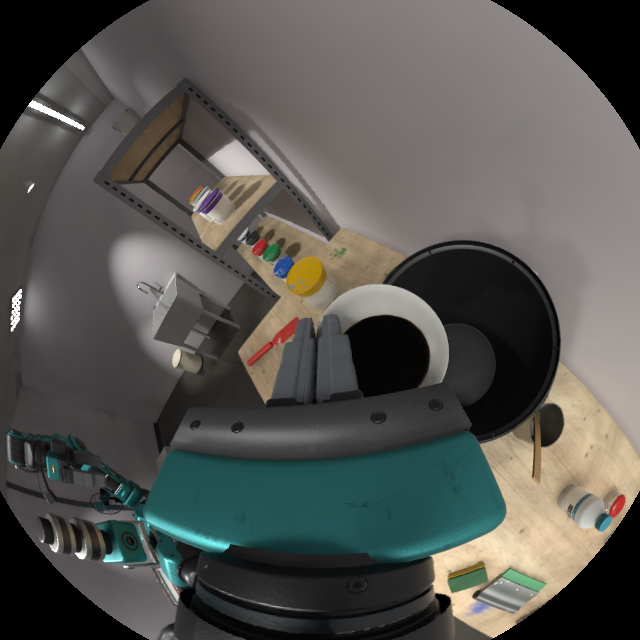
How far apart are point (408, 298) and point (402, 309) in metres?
0.015

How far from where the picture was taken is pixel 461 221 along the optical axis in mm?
304

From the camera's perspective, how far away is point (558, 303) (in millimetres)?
213

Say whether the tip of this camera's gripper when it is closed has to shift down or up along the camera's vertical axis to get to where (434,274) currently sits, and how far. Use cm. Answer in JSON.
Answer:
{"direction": "up", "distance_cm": 8.7}

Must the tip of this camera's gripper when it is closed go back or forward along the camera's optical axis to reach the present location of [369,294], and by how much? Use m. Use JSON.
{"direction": "forward", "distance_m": 0.020}

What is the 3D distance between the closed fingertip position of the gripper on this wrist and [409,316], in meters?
0.081

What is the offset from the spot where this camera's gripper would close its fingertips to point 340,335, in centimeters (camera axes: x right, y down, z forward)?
(1.1, -0.1, -3.5)

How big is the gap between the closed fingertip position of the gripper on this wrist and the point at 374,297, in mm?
58

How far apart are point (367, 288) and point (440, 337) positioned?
6.9 cm

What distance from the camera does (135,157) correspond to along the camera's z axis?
494mm

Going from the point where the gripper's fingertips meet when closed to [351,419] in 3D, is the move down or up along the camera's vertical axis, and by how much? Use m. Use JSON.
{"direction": "down", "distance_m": 0.019}

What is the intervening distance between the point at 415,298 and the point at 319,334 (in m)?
0.080

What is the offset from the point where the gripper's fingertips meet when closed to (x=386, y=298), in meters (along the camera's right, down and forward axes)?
(0.055, -0.027, 0.022)

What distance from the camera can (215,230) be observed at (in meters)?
0.815

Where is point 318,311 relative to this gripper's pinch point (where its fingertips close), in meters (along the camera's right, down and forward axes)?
(-0.005, -0.037, 0.545)

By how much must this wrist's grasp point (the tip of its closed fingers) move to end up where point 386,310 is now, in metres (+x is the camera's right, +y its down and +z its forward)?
(0.058, -0.018, 0.035)

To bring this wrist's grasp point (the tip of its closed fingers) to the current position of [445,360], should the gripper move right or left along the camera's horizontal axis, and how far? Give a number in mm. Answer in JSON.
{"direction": "right", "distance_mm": 88}

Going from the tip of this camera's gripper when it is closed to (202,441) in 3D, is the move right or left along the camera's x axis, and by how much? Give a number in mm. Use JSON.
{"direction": "left", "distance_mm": 38}

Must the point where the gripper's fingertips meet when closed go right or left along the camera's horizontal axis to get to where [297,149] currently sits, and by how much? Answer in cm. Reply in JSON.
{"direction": "left", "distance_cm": 6.1}

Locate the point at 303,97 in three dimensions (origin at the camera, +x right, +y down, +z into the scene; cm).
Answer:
(-3.1, -41.2, 25.3)
